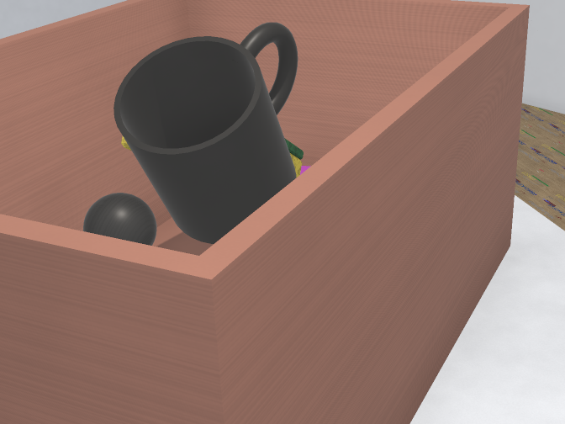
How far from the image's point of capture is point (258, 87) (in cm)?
37.4

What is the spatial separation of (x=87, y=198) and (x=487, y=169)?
0.260m

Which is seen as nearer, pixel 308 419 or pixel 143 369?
pixel 143 369

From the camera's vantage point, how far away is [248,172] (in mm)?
387

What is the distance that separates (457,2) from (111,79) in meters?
0.233

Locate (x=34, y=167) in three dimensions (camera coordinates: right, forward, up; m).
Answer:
(-0.149, 0.516, 0.027)

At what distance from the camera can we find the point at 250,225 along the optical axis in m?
0.252

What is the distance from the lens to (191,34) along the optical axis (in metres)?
0.641

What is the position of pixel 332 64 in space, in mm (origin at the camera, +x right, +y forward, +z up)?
(35, 596, 104)

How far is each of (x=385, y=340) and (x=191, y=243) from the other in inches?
10.79

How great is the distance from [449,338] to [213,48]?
0.685 feet

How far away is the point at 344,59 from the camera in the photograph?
1.935ft

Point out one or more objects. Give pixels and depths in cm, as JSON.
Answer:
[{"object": "ball", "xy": [122, 219], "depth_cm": 49.0}, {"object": "mug", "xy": [198, 109], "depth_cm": 43.7}]

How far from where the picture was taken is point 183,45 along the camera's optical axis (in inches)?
15.80

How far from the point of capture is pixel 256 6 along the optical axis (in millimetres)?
606

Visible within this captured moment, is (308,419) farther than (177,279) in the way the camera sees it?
Yes

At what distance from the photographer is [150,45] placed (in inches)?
23.59

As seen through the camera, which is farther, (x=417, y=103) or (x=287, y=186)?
(x=417, y=103)
